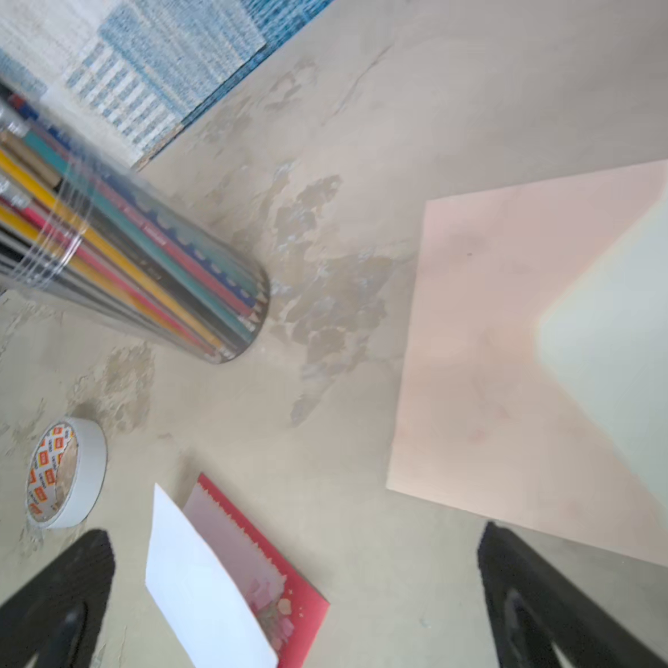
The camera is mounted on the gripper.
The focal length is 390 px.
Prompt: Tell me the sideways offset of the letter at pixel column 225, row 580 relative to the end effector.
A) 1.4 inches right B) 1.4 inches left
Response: B

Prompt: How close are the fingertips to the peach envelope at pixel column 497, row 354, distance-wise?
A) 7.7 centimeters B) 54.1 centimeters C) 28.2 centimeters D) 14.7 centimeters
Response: D

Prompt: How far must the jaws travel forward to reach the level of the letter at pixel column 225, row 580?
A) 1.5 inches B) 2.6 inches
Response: B

